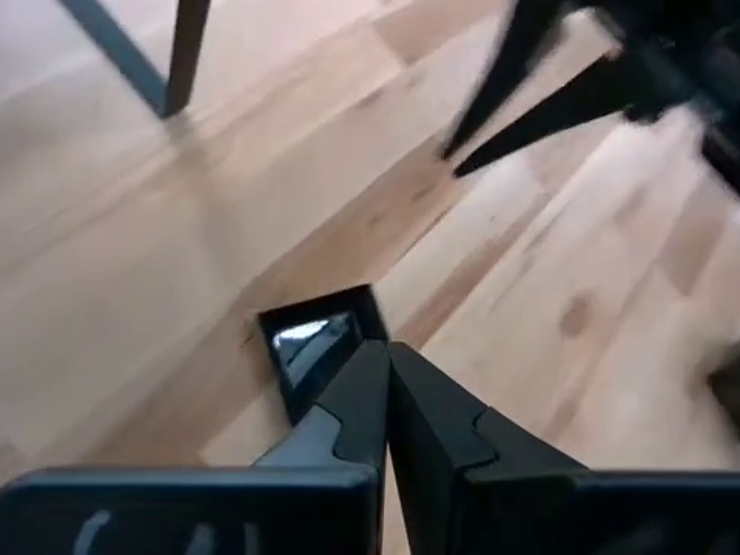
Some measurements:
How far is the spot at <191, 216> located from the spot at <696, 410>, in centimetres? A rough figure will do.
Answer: Approximately 37 centimetres.
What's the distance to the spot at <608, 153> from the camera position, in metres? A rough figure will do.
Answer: The spot at <608, 153> sits about 0.40 metres away.
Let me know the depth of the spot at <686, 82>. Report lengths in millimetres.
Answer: 181 millimetres or so.
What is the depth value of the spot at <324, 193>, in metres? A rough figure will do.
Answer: Roughly 0.28 metres from the viewpoint.
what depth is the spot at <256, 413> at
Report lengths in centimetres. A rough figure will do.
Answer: Looks like 23 centimetres.
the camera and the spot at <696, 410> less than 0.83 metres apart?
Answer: Yes
